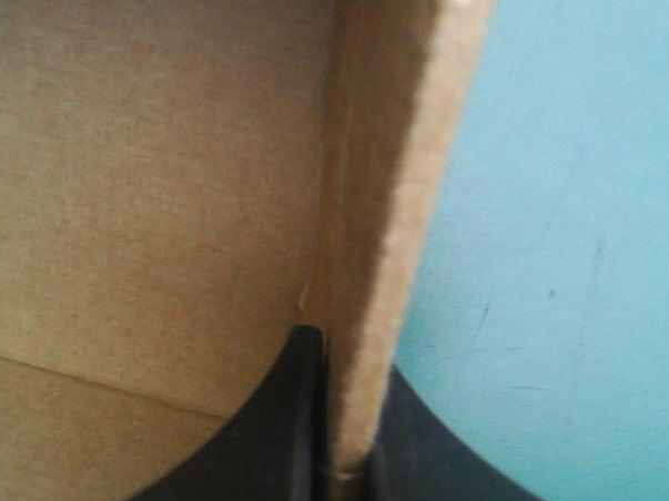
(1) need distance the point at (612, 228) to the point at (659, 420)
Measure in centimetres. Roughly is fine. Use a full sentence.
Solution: The distance of the point at (612, 228) from the point at (659, 420) is about 11cm.
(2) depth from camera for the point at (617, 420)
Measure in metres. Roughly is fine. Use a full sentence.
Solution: The point at (617, 420) lies at roughly 0.31m from the camera.
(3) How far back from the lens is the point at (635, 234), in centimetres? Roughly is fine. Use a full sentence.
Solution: Along the camera's viewing axis, the point at (635, 234) is 32cm out.
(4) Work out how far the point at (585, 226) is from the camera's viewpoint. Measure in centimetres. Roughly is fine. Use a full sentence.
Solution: The estimated depth of the point at (585, 226) from the camera is 32cm.
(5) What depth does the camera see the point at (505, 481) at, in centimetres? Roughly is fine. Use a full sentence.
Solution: The camera sees the point at (505, 481) at a depth of 7cm.
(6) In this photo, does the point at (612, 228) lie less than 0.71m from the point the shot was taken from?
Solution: yep
